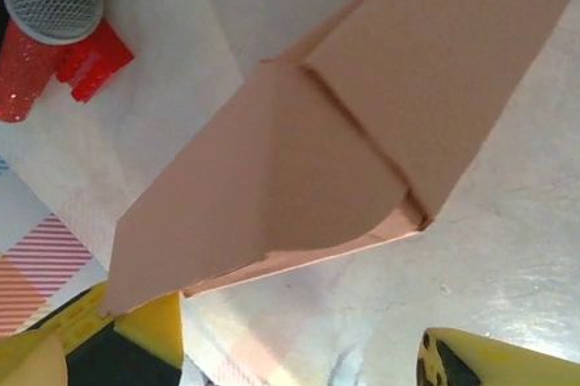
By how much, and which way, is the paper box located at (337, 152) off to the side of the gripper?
1.8 centimetres right
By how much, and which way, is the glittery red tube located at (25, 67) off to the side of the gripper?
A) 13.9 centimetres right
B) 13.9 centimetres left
B
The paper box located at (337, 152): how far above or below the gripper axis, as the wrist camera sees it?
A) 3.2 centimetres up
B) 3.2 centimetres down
A
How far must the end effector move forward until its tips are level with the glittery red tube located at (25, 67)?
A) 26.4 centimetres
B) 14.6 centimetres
A
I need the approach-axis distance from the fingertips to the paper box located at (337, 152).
1.8 centimetres
